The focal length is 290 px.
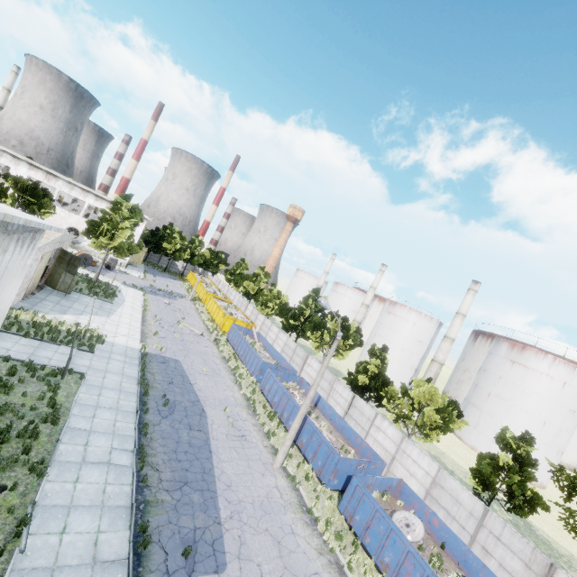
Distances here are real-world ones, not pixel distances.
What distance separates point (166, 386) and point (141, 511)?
999 centimetres

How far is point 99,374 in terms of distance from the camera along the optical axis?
59.2 feet

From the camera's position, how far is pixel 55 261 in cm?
2756

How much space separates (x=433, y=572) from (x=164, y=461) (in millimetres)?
12372

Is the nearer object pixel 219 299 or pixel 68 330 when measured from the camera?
pixel 68 330

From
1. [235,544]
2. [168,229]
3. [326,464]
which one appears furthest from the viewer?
[168,229]

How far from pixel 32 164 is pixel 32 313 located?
120 feet

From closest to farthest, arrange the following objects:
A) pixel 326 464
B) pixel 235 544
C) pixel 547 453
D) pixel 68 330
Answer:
1. pixel 235 544
2. pixel 326 464
3. pixel 68 330
4. pixel 547 453

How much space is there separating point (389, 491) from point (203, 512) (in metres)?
11.7

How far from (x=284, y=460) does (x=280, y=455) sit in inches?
51.2

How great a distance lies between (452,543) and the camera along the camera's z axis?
586 inches

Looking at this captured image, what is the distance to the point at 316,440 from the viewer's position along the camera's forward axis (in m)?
19.2

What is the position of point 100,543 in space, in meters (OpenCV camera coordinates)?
(-6.09, 8.25, 9.34)

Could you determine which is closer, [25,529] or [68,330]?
[25,529]

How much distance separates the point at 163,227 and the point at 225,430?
71.1 meters

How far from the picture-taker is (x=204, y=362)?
2752cm

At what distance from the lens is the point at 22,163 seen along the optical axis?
43.2 meters

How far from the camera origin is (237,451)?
17.1m

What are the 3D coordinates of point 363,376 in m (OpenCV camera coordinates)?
(7.89, 9.22, 30.25)

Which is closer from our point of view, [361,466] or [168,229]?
[361,466]

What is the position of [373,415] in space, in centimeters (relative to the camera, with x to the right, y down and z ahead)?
(722, 1074, 2445)

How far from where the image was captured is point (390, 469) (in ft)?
70.8

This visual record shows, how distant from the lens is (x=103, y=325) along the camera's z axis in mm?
25219
